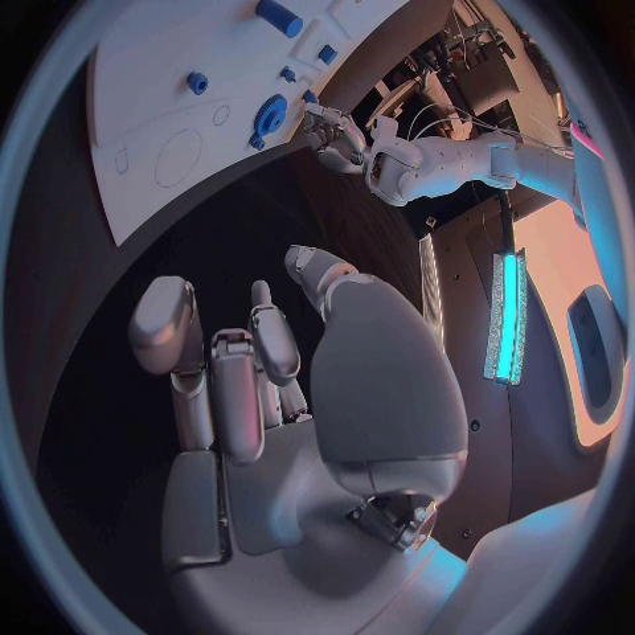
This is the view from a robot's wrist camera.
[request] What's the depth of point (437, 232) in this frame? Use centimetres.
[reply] approximately 264.7 centimetres
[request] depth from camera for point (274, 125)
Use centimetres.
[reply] approximately 21.3 centimetres
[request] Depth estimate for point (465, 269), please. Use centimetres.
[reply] approximately 180.8 centimetres
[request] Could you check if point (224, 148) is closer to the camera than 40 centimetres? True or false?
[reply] true
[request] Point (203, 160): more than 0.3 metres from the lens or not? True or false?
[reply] false
